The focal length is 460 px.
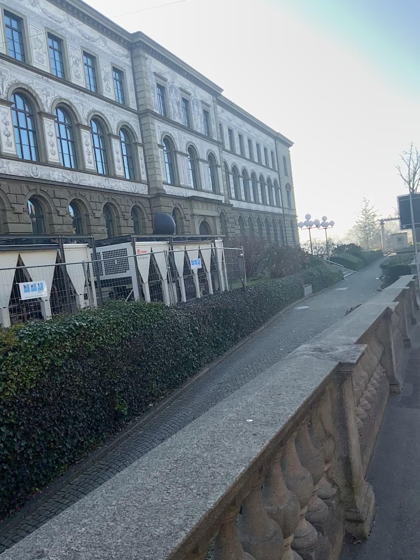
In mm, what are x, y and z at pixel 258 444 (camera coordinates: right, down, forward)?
(148, 513, 1400)

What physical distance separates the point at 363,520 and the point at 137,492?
6.78ft

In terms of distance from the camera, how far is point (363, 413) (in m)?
3.06

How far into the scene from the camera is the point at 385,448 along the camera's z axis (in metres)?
3.89

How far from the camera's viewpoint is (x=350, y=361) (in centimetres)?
266

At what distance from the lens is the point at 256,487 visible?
1.78 meters

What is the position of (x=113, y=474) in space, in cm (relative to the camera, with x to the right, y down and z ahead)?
(-26, 55, 127)

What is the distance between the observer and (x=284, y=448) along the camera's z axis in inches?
82.6

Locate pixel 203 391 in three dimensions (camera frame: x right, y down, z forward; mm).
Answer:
(-25, 536, 2117)

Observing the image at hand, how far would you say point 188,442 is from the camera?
1.44 meters

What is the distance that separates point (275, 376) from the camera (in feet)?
7.26

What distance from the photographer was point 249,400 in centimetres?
184

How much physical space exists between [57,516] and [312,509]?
1.71 m

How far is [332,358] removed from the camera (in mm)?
2572
